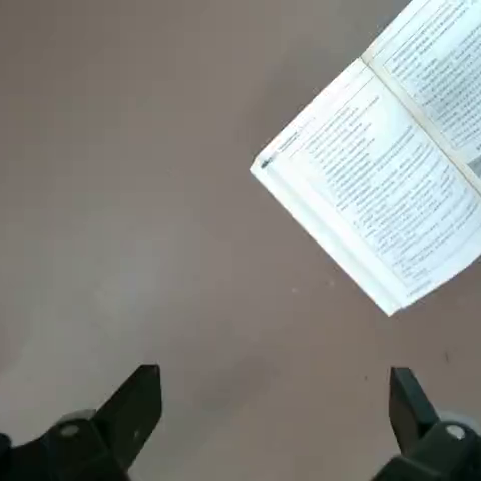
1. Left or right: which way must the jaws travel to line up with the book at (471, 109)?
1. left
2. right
2. right
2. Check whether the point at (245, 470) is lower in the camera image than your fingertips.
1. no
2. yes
2. yes
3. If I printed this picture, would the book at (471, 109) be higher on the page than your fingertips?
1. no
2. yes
2. yes
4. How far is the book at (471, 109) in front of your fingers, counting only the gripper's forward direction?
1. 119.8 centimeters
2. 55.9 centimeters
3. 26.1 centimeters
3. 26.1 centimeters
